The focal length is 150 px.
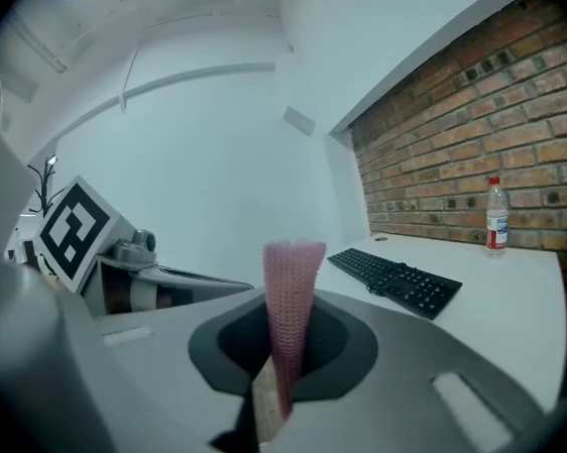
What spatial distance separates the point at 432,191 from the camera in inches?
17.67

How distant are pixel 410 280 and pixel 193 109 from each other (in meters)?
1.41

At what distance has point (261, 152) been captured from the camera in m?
0.90

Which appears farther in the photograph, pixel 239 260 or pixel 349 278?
pixel 239 260

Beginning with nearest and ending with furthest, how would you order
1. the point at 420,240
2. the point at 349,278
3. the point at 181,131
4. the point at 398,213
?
the point at 349,278 < the point at 420,240 < the point at 398,213 < the point at 181,131

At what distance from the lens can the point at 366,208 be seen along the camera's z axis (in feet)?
2.88

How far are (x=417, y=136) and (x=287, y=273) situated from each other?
2.498 feet

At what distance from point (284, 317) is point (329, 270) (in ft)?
1.62

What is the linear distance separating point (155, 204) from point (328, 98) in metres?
1.25

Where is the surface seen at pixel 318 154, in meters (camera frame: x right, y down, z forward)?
(0.227, -0.467, 0.917)

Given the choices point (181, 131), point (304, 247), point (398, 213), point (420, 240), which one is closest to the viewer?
point (304, 247)

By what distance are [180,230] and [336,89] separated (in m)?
1.22

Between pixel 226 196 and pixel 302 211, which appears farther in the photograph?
pixel 302 211

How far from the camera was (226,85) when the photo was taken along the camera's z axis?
81.5 centimetres

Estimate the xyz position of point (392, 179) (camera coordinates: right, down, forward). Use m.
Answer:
(0.542, -0.227, 0.632)

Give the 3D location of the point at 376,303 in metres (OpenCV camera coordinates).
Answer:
(0.210, 0.180, 0.301)

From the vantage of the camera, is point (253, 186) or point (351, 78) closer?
point (351, 78)

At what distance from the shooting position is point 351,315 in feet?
0.22

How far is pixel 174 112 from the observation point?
777 millimetres

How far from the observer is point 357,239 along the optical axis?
89.9 centimetres

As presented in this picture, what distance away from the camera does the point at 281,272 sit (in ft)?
0.25

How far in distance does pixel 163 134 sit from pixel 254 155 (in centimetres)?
67.1

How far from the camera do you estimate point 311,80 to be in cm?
74.9
